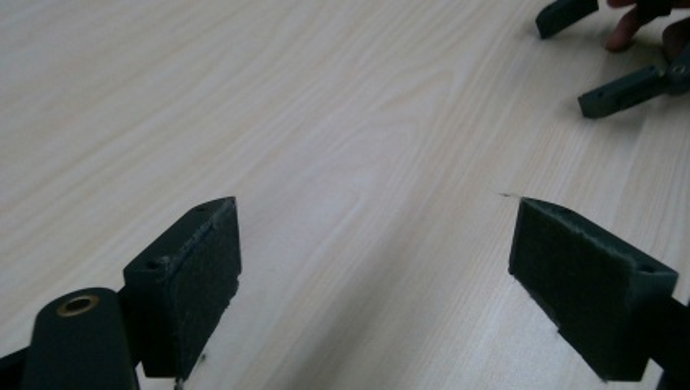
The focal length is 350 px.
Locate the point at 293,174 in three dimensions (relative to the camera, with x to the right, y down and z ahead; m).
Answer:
(-0.030, -0.012, 0.204)

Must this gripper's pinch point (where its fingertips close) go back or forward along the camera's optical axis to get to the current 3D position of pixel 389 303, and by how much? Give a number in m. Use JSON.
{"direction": "forward", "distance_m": 0.057}

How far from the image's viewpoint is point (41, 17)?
264mm

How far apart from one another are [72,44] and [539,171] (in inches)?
12.96

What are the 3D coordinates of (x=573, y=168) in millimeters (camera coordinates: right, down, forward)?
(142, -17, 219)

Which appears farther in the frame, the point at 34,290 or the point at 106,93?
the point at 106,93

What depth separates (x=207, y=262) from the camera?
7.9cm

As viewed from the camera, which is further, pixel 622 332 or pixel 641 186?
pixel 641 186

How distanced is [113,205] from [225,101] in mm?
91

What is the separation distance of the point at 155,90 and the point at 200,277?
0.202m

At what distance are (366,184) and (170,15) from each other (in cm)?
21.1

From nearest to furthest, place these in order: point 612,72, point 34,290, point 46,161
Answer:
point 34,290
point 46,161
point 612,72

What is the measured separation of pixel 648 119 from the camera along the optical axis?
24.3 cm

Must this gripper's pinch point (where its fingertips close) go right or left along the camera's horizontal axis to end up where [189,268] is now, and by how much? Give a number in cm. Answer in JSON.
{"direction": "left", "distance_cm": 4.1}

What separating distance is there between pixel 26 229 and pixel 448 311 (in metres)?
0.216

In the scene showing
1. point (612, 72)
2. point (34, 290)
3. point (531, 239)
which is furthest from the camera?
point (612, 72)

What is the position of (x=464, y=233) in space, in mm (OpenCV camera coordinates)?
(65, 21, 192)

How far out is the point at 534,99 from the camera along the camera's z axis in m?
0.247

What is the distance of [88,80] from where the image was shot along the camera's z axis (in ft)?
0.766

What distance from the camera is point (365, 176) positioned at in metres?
0.206

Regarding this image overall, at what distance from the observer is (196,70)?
243mm

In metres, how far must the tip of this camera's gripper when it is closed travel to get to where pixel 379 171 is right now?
0.098

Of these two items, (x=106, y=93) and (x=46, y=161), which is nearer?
(x=46, y=161)

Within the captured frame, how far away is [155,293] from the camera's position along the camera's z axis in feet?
0.210

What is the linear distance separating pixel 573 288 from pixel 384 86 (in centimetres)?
19.4

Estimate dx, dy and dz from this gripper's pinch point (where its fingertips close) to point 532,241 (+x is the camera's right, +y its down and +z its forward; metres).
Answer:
(0.038, 0.004, -0.025)

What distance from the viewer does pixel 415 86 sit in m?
0.246
